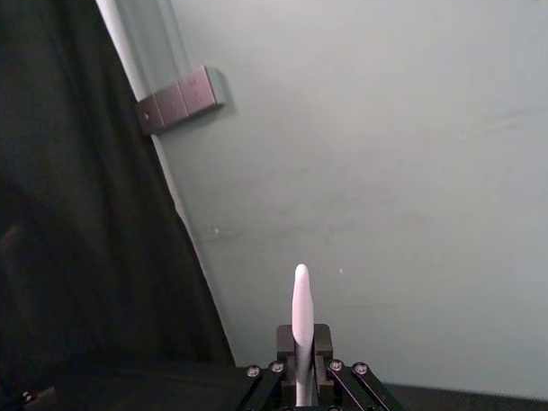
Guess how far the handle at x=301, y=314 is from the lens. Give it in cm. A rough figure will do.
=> Approximately 15 centimeters
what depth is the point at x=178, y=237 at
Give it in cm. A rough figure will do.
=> Approximately 96 centimeters
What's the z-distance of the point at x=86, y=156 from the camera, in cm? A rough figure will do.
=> Approximately 88 centimeters
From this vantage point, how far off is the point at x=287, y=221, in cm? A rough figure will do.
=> Approximately 83 centimeters
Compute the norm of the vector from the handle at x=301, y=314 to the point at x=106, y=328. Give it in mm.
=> Approximately 907 millimeters
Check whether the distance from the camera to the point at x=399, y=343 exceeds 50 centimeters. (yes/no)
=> Yes
